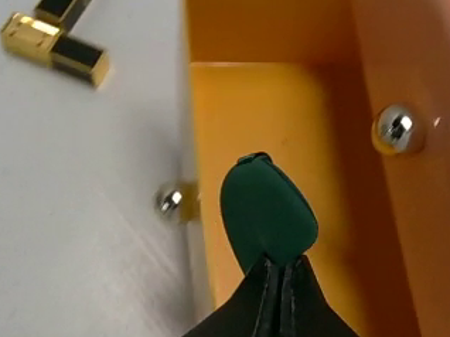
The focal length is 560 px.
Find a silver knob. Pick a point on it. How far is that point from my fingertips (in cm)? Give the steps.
Where the fingertips would meet: pixel (283, 268), depth ≈ 14.9 cm
Silver knob: pixel (396, 128), depth ≈ 22.3 cm
Ahead = object depth - fingertip depth = 22.3 - 14.9 = 7.4 cm
Right of the fingertips ≈ 4.2 cm
Down from the fingertips ≈ -4.8 cm
Distance = sqrt(ahead^2 + right^2 + down^2) = sqrt(7.4^2 + 4.2^2 + (-4.8)^2) = 9.8 cm
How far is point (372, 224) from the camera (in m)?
0.33
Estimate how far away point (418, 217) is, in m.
0.23
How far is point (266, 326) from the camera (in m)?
0.10
